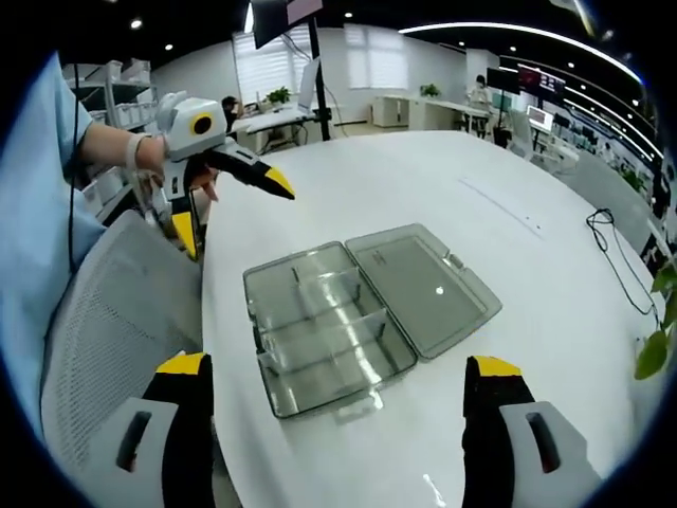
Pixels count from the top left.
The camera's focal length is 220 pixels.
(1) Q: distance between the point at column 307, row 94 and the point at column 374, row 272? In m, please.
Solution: I'd say 0.888 m.
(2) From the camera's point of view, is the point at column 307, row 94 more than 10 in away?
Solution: yes
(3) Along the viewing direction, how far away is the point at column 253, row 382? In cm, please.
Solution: It's roughly 18.4 cm from the lens.
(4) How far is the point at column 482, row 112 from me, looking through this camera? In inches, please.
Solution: Close to 97.4 in.
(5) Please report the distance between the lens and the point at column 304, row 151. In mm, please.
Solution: Its depth is about 684 mm.
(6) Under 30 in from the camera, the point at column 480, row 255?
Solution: yes
